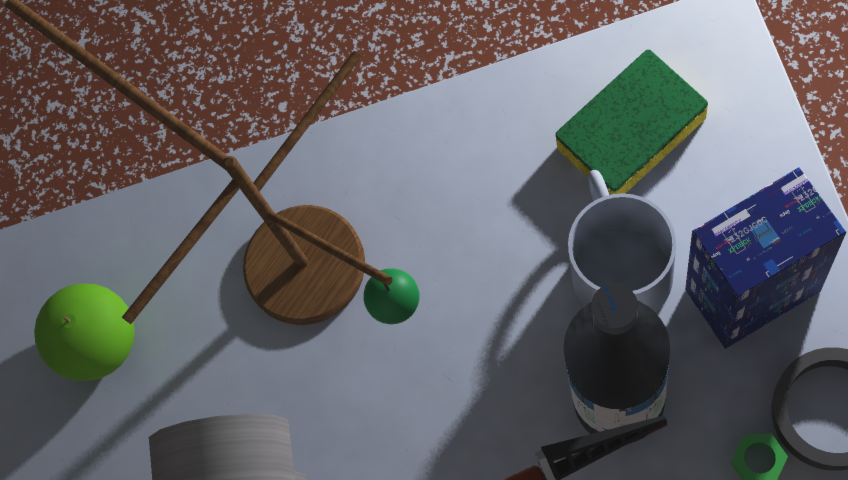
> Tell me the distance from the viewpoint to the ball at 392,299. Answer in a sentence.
In camera coordinates, the ball at 392,299 has a depth of 1.12 meters.
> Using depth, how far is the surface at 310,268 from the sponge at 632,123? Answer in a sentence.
The straight-line distance between the surface at 310,268 and the sponge at 632,123 is 0.31 meters.
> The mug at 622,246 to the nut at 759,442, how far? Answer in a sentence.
The mug at 622,246 and the nut at 759,442 sit about 0.20 meters from each other.
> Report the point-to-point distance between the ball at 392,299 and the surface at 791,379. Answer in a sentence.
Measured point to point, the ball at 392,299 and the surface at 791,379 are 0.34 meters apart.
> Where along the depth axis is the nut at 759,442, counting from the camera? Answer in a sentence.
The scene depth at the nut at 759,442 is 1.21 meters.
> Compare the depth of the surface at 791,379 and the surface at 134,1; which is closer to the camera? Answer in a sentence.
Of the surface at 134,1 and the surface at 791,379, the one nearer the lens is the surface at 791,379.
